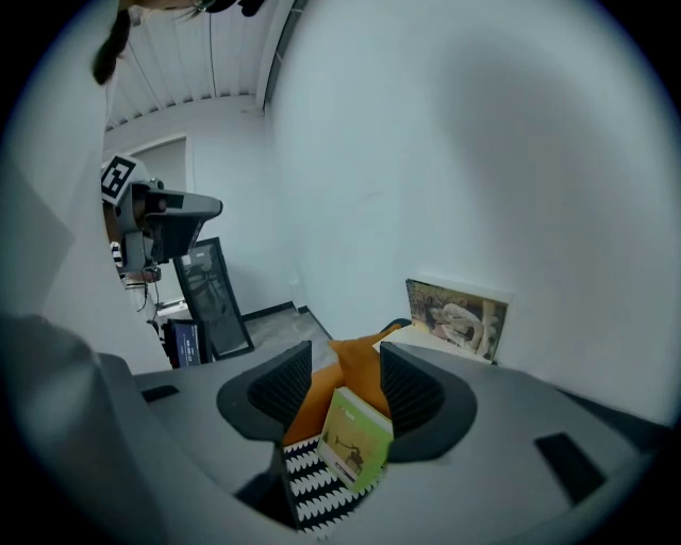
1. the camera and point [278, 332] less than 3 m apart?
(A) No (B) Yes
(B)
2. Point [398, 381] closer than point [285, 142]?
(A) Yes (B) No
(A)
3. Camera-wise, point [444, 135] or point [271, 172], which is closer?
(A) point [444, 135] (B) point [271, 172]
(A)
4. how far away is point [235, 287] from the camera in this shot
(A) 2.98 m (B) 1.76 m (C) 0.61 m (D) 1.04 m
(B)
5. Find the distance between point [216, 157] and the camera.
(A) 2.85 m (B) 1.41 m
(B)
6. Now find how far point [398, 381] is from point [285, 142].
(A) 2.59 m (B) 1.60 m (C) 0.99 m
(B)
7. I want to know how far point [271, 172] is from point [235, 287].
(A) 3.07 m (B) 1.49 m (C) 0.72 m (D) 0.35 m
(B)
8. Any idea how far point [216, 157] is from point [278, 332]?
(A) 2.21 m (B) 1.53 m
(A)
